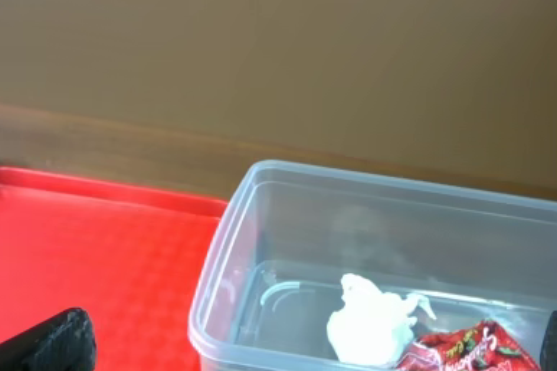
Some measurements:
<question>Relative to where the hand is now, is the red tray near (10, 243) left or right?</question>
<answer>left</answer>
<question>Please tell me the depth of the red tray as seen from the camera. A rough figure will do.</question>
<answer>37 cm</answer>
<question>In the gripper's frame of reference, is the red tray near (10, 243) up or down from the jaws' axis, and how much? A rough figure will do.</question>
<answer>15 cm down</answer>
